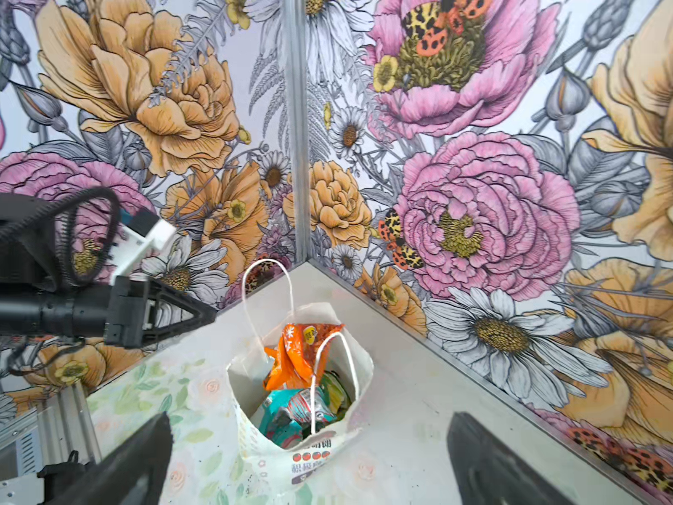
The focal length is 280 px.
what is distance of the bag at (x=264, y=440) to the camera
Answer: 337 millimeters.
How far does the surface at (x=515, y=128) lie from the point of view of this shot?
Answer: 491 millimeters.
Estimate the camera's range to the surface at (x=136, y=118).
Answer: 527 millimeters.
